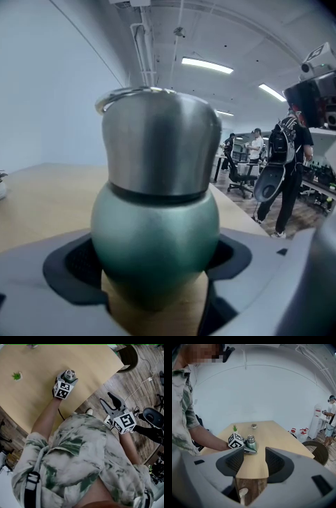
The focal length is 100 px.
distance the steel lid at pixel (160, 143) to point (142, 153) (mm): 15
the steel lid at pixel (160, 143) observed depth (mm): 78
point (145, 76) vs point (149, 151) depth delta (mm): 2388
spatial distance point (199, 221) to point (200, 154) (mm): 56
